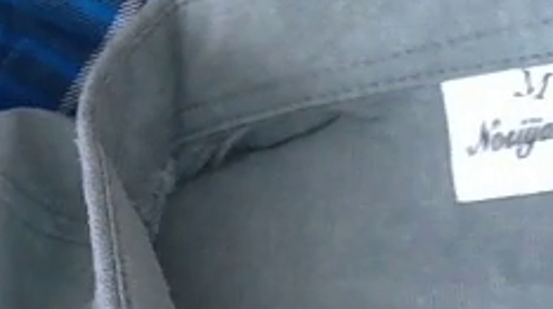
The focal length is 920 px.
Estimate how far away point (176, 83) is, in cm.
18.0
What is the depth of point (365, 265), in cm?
17.5
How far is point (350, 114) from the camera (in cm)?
17.5
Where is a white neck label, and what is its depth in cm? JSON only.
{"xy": [535, 128], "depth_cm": 16.0}
